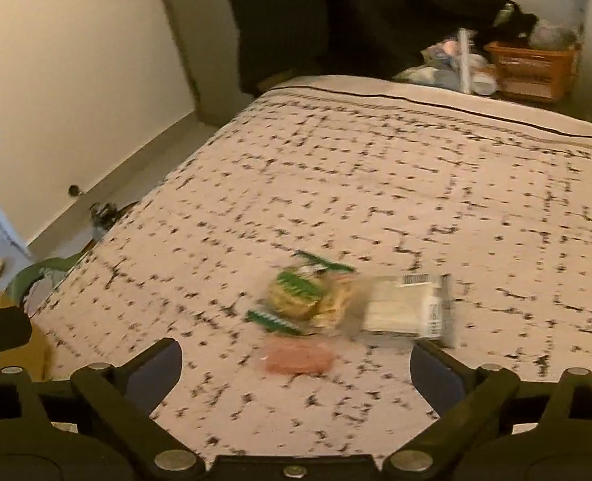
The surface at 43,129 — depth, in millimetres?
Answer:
The surface at 43,129 sits about 1104 millimetres away.
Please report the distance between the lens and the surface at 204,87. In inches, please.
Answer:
The camera is 60.7 inches from the surface at 204,87.
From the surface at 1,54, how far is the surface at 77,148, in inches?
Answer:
About 17.8 inches, straight-line.
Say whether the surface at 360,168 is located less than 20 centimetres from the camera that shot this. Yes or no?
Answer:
no
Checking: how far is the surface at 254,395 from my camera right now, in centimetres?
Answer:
28.2 centimetres or so.
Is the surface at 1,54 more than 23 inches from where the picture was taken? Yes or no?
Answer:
yes
